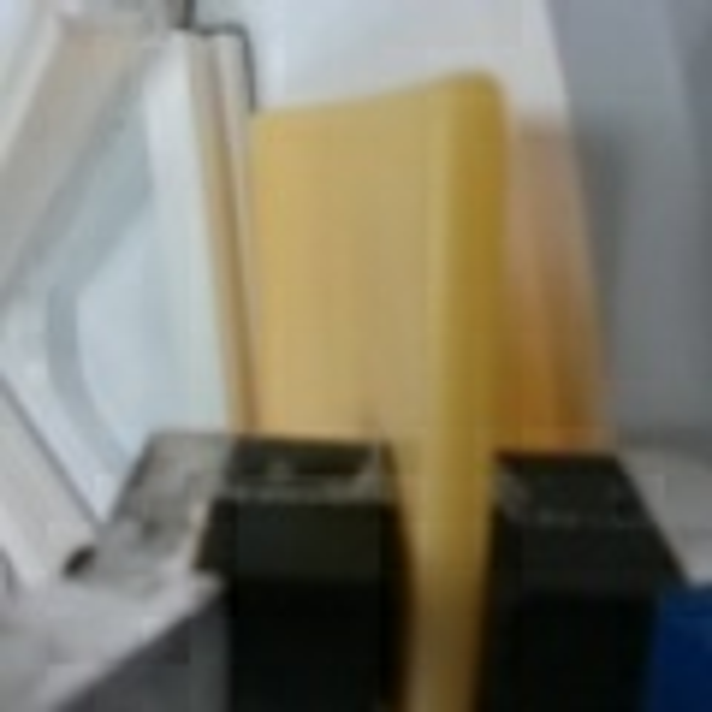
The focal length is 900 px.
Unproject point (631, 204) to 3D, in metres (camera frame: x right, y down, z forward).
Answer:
(0.018, -0.013, 0.065)

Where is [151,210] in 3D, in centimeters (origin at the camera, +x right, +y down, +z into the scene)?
(-3.0, -2.2, 11.6)

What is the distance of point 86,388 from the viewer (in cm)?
14.8

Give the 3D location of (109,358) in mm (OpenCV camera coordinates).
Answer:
(-43, -4, 141)

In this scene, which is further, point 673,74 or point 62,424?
point 62,424

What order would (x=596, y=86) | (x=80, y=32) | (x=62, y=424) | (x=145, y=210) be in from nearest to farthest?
(x=596, y=86), (x=80, y=32), (x=145, y=210), (x=62, y=424)

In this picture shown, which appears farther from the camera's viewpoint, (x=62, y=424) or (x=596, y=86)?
(x=62, y=424)

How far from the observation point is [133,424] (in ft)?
0.454

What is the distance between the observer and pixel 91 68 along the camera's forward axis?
0.317 feet

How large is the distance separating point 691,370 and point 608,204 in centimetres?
1.4

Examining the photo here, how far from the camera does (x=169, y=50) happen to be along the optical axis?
0.095 meters

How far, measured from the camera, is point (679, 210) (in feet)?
0.209

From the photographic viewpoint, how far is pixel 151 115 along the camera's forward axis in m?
0.099

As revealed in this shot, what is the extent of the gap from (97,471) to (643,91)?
0.109 m

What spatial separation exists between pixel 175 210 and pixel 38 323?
53mm

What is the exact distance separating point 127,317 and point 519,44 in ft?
0.274

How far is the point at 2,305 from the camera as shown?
133mm

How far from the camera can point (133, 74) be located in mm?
99

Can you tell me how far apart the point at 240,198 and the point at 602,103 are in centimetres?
4.7

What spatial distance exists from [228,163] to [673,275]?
0.053m

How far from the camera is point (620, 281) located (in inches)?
2.66

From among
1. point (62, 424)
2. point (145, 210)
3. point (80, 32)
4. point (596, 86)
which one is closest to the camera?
point (596, 86)

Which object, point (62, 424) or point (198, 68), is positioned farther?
point (62, 424)
